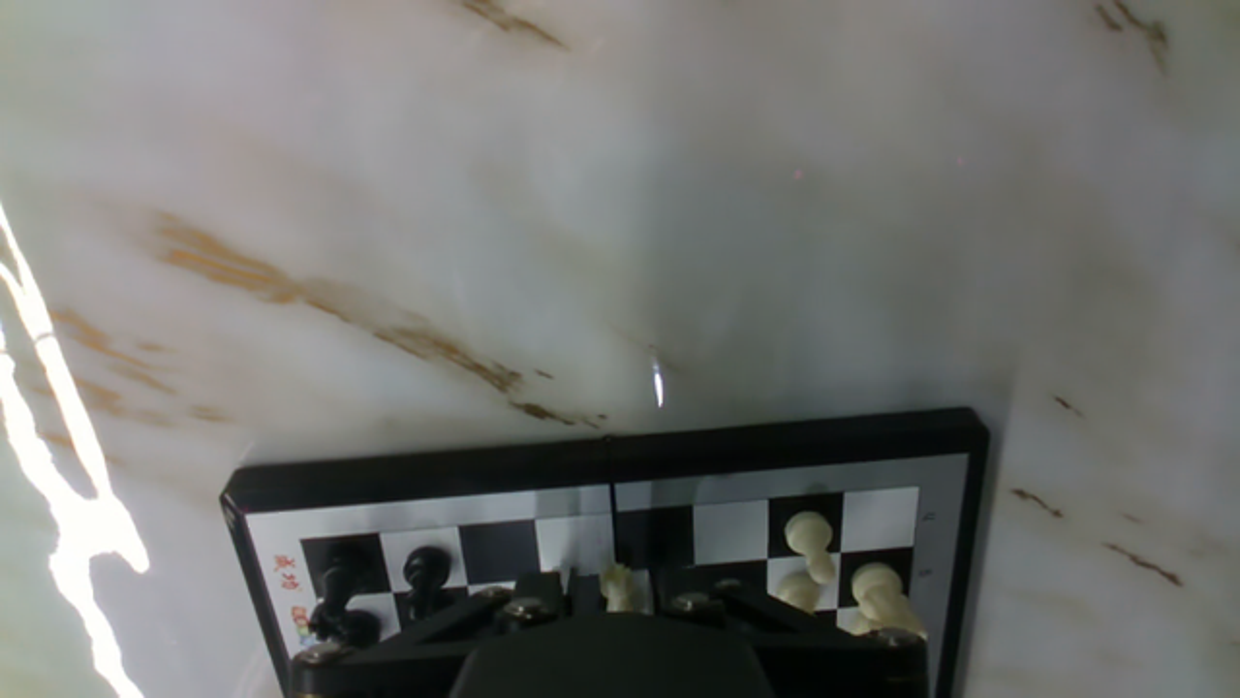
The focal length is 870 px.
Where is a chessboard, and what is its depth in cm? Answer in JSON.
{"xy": [673, 505], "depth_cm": 24.9}
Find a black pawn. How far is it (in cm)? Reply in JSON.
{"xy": [429, 563], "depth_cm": 24.8}
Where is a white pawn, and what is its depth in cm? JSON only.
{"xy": [806, 532], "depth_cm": 24.9}
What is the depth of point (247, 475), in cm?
24.7
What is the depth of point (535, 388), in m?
0.246
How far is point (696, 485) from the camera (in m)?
0.247
